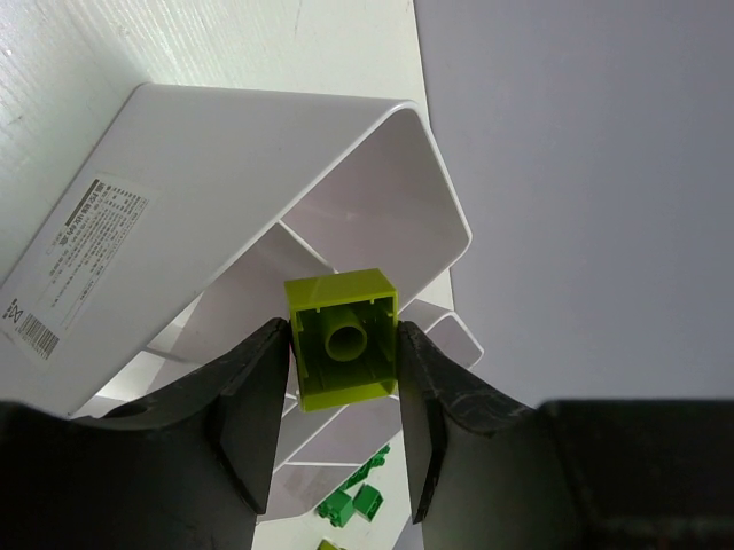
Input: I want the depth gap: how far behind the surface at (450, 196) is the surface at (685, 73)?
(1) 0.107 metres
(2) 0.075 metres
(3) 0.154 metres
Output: 1
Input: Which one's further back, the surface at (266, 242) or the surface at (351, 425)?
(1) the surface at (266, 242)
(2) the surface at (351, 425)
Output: 2
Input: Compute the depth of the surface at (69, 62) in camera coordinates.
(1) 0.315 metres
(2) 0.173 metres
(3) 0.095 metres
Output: 2
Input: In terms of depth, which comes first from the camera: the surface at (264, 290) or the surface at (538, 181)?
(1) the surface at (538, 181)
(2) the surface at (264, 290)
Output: 2
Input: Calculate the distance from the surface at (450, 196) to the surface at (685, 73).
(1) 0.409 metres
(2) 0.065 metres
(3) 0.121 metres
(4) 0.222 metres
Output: 4
